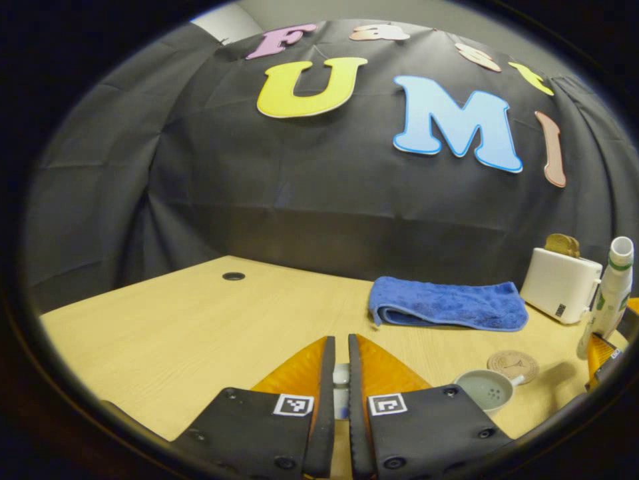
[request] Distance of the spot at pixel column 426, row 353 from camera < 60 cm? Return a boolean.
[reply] True
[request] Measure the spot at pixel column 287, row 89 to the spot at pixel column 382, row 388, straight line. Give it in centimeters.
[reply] 80.0 cm.
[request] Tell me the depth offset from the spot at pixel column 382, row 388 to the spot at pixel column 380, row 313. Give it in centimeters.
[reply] 29.2 cm.
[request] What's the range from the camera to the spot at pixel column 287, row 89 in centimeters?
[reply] 53.7 cm.
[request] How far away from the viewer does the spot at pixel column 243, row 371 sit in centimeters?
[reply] 19.7 cm.
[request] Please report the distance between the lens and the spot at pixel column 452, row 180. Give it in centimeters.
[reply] 47.5 cm.
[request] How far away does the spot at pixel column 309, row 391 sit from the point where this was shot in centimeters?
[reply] 6.0 cm.
